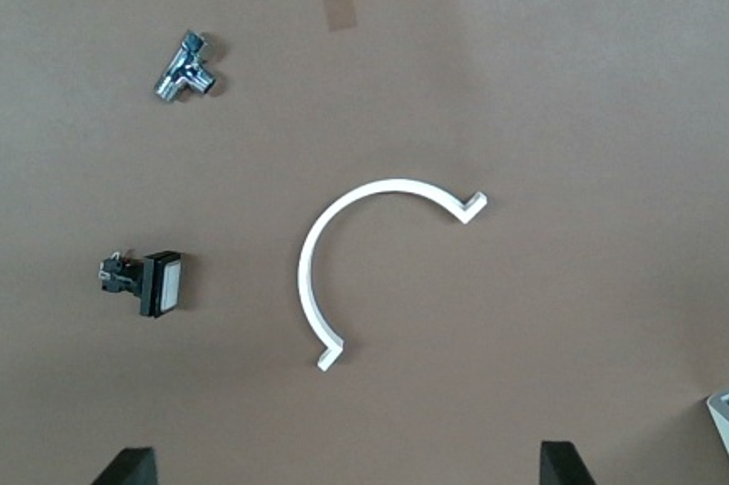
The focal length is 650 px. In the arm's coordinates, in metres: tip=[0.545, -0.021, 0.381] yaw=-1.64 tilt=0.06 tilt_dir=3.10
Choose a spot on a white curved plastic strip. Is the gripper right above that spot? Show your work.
White curved plastic strip: at (463, 213)
Spot straight below the gripper: (380, 219)
Offset right in the picture ≈ 0.069 m
Offset up in the picture ≈ 0.006 m
Picture right, in the arm's axes = (cos(yaw), sin(yaw)) = (cos(-1.64), sin(-1.64)) = (-0.069, -0.998)
Picture up, in the arm's axes = (-sin(yaw), cos(yaw)) = (0.998, -0.069)
Move = offset right × picture right + offset up × picture up = 0.069 × (-0.069, -0.998) + 0.006 × (0.998, -0.069) = (0.001, -0.069) m
New position = tip + move = (0.545, -0.021) + (0.001, -0.069) = (0.546, -0.090) m
Length of the move = √(0.001² + (-0.069)²) = 0.069 m
Lined up (within 0.02 m)? 0.069 ≥ 0.02, so no
